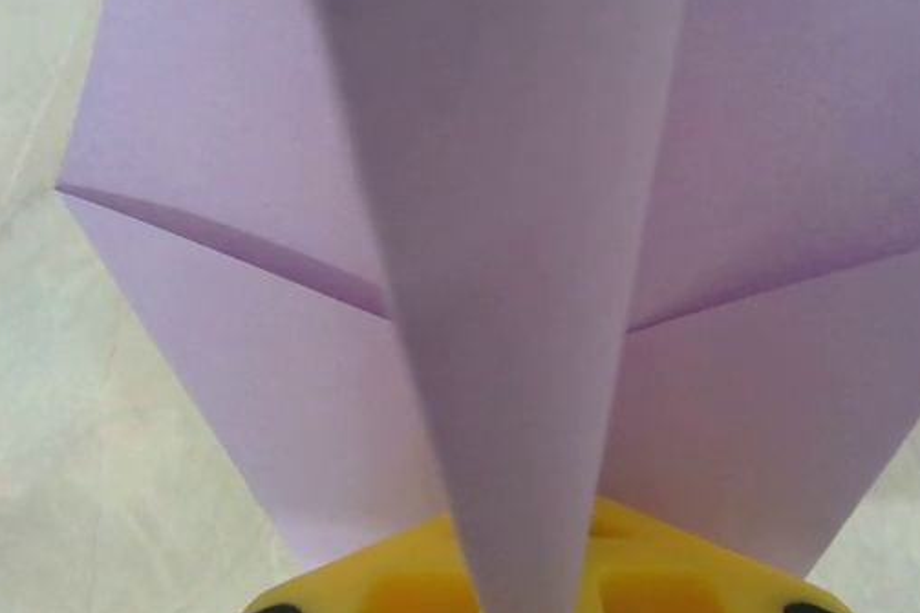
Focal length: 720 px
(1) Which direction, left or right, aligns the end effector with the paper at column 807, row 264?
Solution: right
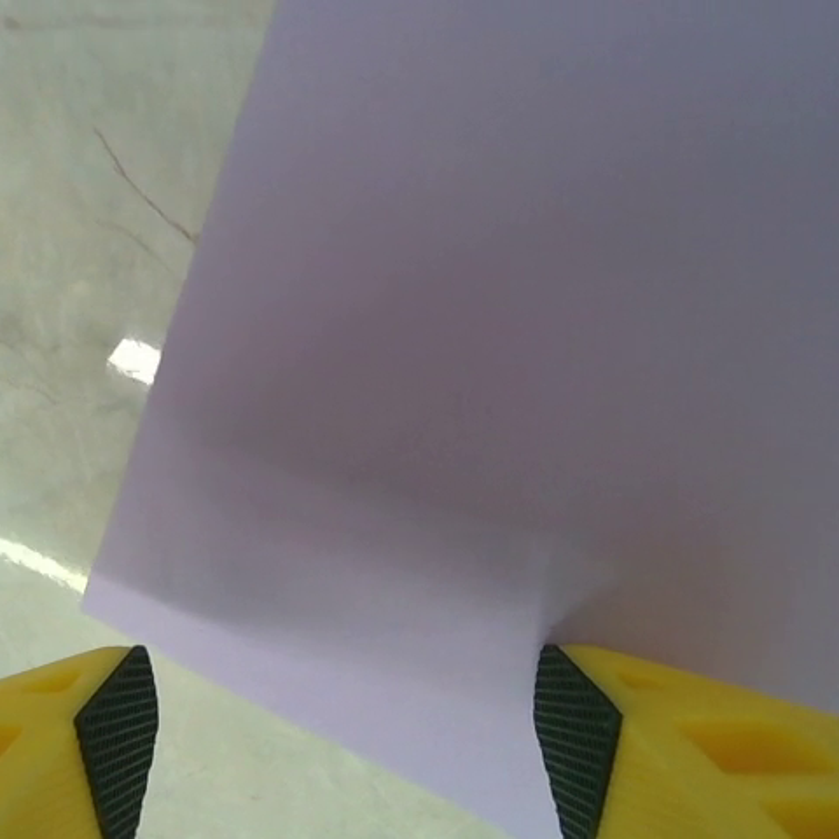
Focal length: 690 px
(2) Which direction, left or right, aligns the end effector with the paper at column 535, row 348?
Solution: right
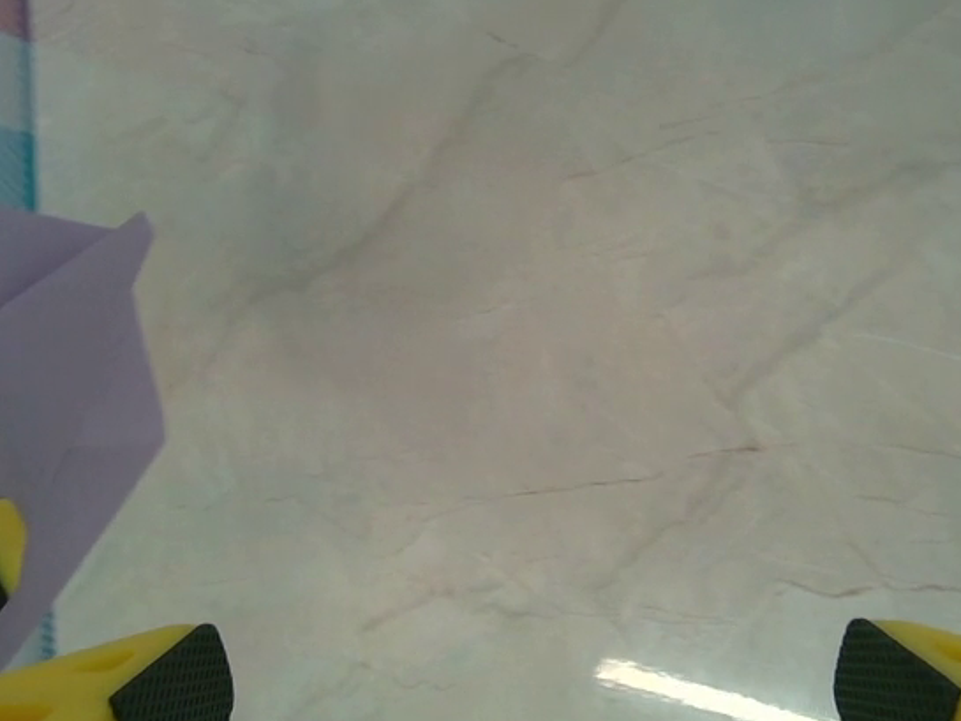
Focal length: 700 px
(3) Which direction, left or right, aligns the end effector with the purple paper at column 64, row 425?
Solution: left
